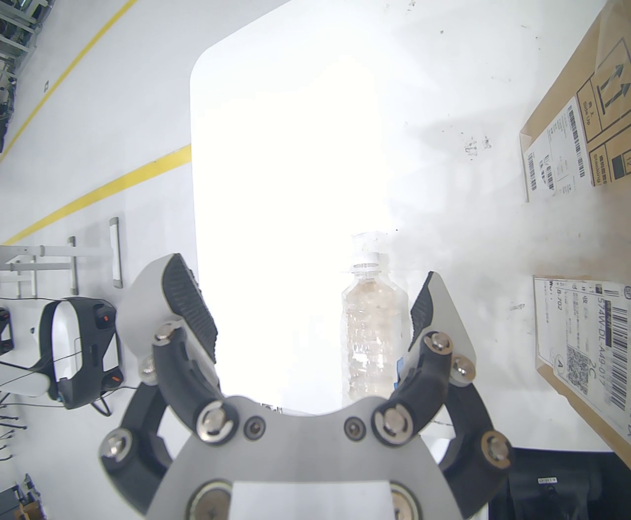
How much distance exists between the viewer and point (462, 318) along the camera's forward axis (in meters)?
0.242

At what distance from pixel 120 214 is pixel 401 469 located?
78.18 inches

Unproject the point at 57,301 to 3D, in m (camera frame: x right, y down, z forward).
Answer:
(-1.575, 0.250, 1.384)

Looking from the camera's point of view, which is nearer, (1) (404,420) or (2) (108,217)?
(1) (404,420)

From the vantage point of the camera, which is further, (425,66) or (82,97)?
(82,97)

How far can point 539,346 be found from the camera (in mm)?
205

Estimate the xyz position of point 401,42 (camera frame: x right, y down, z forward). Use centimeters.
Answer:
(10.9, -25.5, 25.7)

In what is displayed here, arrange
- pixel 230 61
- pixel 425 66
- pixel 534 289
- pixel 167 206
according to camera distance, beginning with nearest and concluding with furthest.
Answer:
1. pixel 534 289
2. pixel 425 66
3. pixel 230 61
4. pixel 167 206

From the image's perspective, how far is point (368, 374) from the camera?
0.932ft

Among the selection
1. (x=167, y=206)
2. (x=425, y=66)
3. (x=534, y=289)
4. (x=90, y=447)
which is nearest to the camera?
(x=534, y=289)

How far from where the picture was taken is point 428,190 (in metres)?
0.253

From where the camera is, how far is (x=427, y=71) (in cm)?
24.8

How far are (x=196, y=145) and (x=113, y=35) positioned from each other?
2354 mm

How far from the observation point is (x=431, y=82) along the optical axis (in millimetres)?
247

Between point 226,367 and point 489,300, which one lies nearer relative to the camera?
point 489,300

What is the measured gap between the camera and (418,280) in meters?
0.259

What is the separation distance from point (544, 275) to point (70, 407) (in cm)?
212.5

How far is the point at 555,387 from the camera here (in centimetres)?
17.2

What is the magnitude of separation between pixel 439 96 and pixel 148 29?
2167 mm

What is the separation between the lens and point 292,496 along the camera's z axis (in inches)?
1.67

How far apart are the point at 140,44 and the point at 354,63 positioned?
206.0cm

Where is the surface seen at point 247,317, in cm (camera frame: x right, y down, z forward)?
(-9.1, 8.4, 35.7)

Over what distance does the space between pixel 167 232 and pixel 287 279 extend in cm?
127.1
